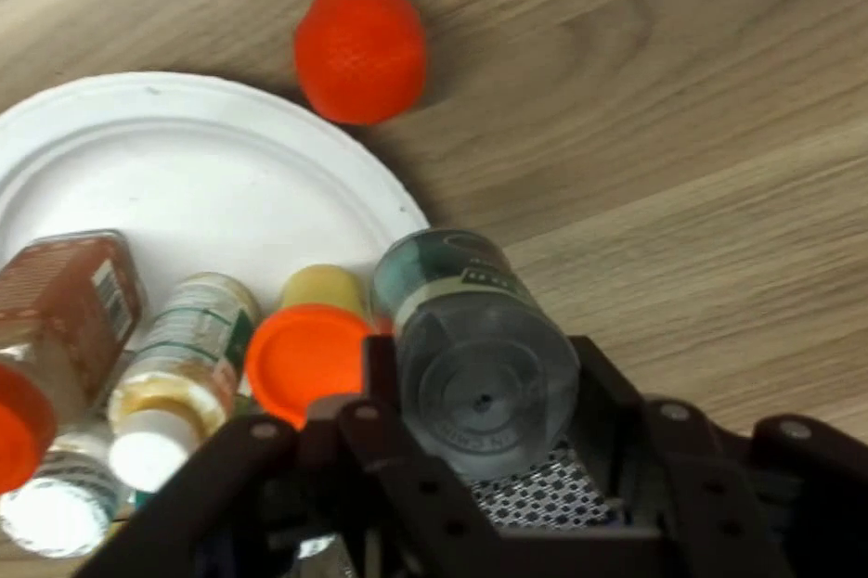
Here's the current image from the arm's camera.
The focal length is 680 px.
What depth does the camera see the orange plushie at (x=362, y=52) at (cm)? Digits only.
20.5

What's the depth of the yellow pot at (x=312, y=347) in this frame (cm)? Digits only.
24.5

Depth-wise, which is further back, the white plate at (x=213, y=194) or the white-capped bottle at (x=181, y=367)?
white plate

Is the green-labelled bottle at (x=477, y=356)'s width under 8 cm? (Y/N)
Y

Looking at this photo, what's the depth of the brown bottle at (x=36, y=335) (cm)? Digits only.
21.9

